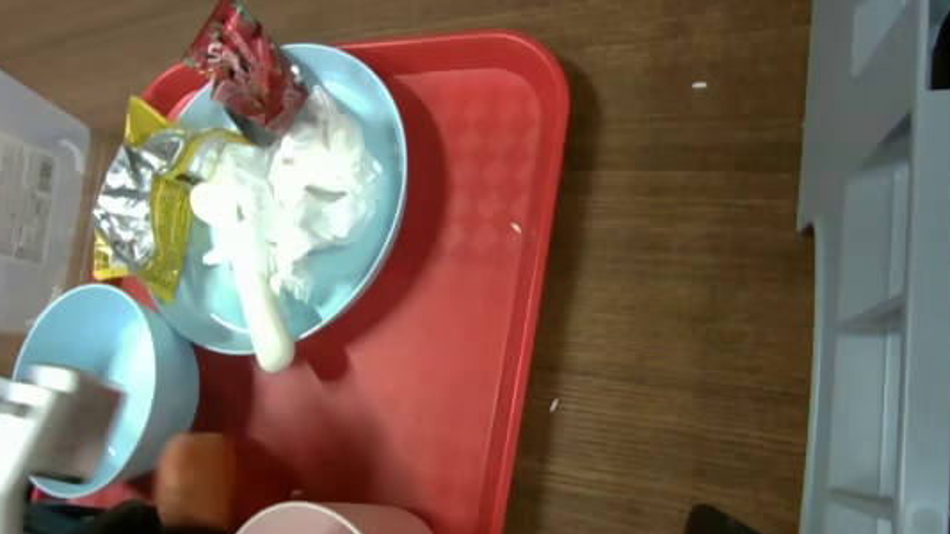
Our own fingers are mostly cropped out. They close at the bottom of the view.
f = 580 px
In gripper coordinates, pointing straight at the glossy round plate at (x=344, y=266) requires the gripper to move down.
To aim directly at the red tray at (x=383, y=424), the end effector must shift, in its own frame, down.
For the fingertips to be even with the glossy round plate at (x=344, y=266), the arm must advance 23 cm.
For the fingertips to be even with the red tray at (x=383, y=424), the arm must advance 17 cm.
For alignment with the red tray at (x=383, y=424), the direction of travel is left.
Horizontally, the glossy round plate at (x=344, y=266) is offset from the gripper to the left.
